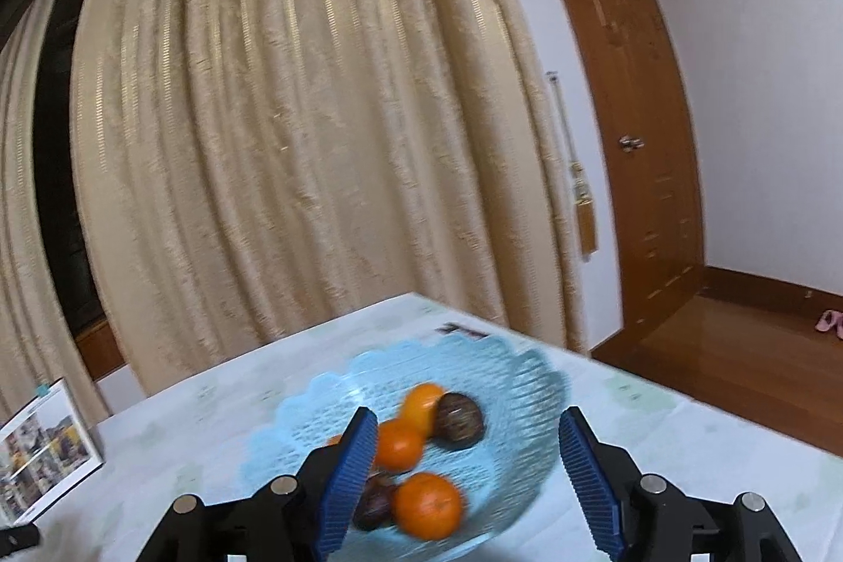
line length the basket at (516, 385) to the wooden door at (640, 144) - 58.7 inches
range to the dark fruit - 9.4 inches
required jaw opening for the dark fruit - 1.4 inches
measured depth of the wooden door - 50.5 inches
